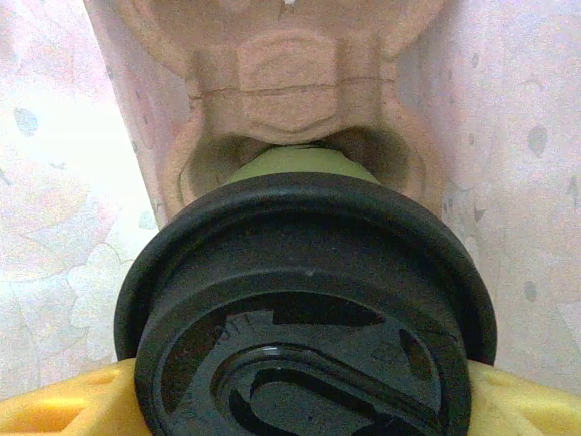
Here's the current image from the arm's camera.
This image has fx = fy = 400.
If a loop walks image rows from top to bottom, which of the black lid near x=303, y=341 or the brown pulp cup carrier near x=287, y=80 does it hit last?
The black lid
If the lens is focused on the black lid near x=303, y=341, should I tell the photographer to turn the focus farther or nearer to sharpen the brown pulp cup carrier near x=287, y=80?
Farther
